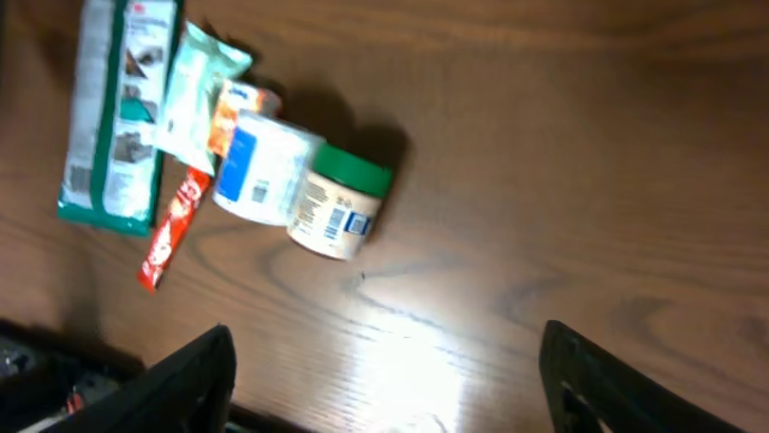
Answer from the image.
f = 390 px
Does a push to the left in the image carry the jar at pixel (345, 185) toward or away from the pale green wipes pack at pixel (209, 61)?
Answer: toward
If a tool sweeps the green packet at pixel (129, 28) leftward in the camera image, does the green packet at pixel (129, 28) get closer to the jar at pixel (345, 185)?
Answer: no
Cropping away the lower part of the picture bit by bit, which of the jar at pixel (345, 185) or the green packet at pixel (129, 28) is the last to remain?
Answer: the green packet
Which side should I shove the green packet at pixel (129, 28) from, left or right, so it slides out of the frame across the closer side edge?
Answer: right
